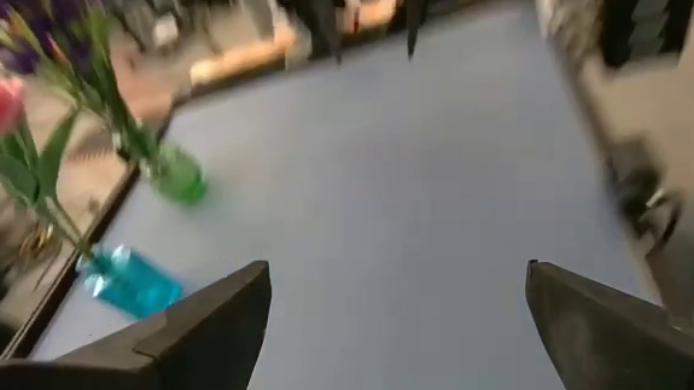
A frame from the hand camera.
Operator: What forward distance along the tool axis separates the fingertips from the green leaf located at [50, 163] in inches? Round it. Say it as you would aloud.
Robot: nine inches
Operator: What is the distance that the fingertips are from the blue vase in inches? Round it. Say it as you would aloud.
Robot: sixteen inches
Operator: Left or right: where is the green leaf located at [50, 163] relative to the jaws?
Robot: left
